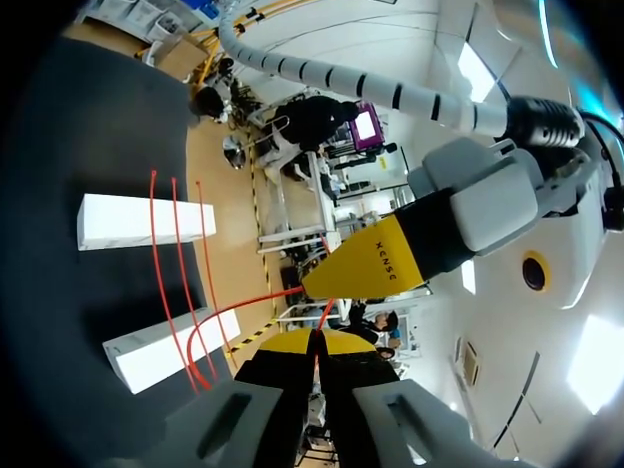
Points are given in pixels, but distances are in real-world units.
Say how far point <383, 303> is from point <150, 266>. about 513.2 cm
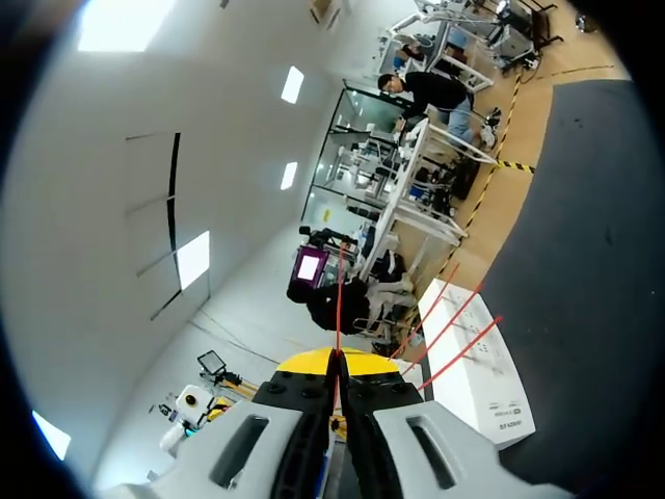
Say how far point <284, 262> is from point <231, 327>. about 197.4 cm
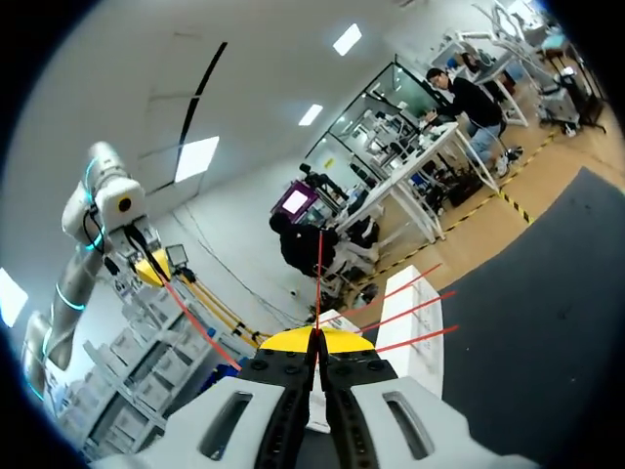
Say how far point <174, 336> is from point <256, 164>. about 370.7 cm
